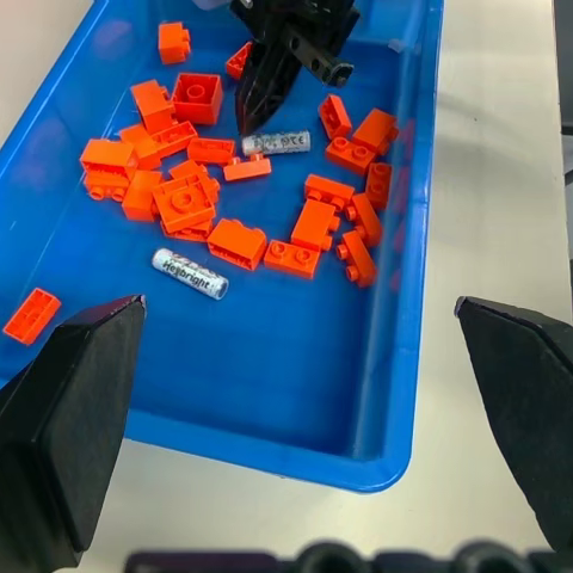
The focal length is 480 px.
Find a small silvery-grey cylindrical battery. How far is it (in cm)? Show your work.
Position in the image: (165, 262)
Edge pixels: (155, 255), (226, 292)
Apparent size = √((226 − 155)² + (292 − 255)²) = 80 px
Real size ≈ 4.6 cm
Depth = focal length × real size ÷ apparent size = 480 × 4.6 ÷ 80 = 27.6 cm
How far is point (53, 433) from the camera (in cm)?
6.1
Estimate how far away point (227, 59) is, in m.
0.35
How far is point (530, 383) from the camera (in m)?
0.08
